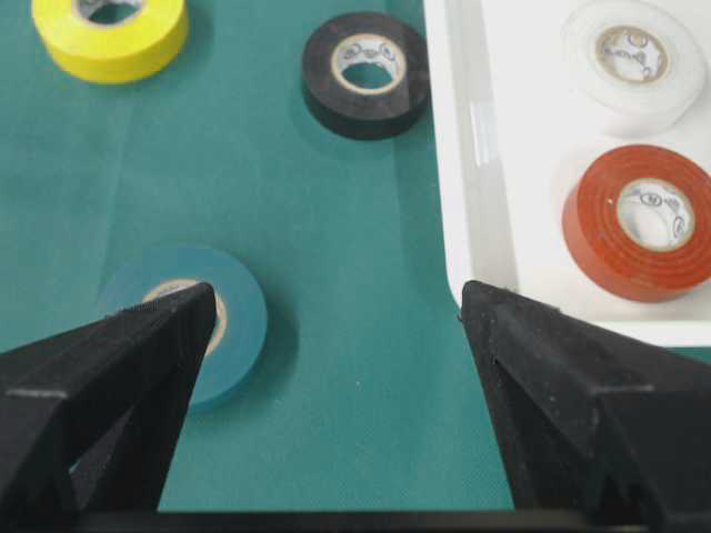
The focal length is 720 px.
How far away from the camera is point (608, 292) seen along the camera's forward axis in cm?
33.0

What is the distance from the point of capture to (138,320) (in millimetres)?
123

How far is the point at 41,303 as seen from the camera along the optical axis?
1.030ft

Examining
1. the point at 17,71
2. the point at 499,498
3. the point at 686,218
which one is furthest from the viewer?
the point at 17,71

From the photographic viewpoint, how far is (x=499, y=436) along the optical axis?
132mm

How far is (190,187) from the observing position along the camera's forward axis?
34.2cm

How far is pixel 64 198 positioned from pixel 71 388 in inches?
10.49

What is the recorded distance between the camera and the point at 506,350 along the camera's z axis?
0.125 meters

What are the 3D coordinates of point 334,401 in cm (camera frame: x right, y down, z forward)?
(-0.7, 5.2, 30.6)

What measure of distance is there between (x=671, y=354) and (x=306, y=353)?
0.727ft

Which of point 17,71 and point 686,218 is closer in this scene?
point 686,218

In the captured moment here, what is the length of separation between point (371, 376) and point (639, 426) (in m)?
0.233

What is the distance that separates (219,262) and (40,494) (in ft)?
0.746

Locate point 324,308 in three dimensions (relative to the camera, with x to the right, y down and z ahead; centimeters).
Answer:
(-1.2, 1.4, 32.2)

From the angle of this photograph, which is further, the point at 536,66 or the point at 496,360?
the point at 536,66

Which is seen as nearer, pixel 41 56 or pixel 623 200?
pixel 623 200

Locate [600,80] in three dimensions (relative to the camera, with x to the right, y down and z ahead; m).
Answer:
(0.122, -0.097, 0.353)

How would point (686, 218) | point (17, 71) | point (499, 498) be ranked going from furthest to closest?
1. point (17, 71)
2. point (686, 218)
3. point (499, 498)

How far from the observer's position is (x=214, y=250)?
0.311m

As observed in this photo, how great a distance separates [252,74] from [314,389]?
16.7 centimetres

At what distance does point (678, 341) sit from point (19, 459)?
0.867ft

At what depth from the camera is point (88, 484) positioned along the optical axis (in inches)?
4.65

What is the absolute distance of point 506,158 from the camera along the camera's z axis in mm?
356
